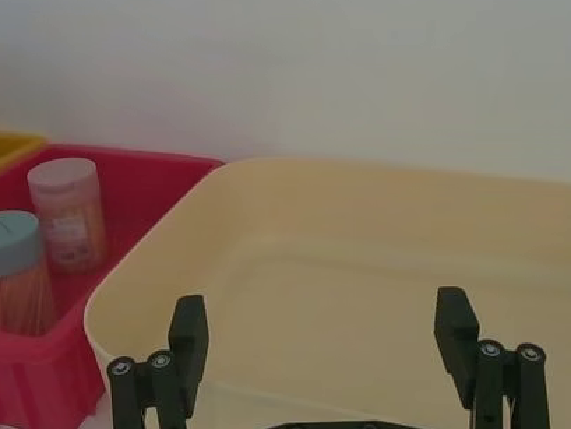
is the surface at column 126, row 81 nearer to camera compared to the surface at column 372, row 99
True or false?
false
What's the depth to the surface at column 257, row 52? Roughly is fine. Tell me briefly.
Estimated at 43 centimeters.
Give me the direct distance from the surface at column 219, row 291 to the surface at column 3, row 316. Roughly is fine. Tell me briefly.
Estimated: 15 centimeters.
